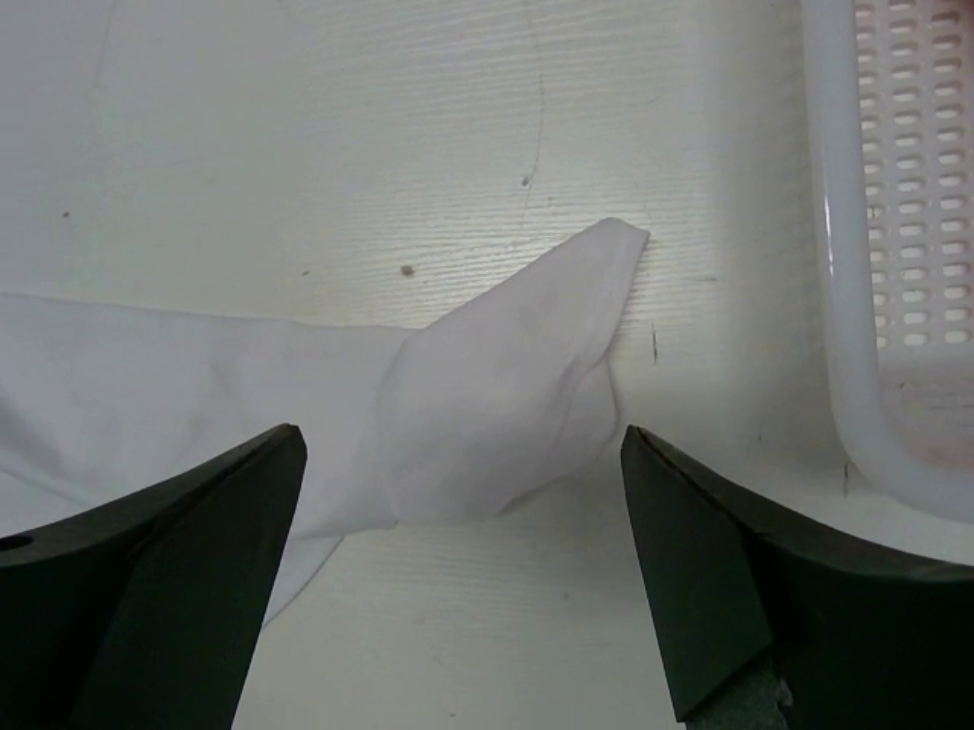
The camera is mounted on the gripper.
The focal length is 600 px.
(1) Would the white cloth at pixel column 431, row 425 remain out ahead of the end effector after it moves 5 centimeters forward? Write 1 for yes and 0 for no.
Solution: 1
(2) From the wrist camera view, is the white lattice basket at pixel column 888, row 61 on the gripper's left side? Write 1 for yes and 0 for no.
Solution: 0
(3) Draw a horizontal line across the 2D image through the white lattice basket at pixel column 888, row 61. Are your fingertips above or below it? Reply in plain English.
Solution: The fingertips appear below the white lattice basket at pixel column 888, row 61 in the 2D image.
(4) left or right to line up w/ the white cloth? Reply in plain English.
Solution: To center on the white cloth, the arm must translate left.
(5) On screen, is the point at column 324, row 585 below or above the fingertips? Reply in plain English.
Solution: In the photo, the point at column 324, row 585 is below the fingertips.
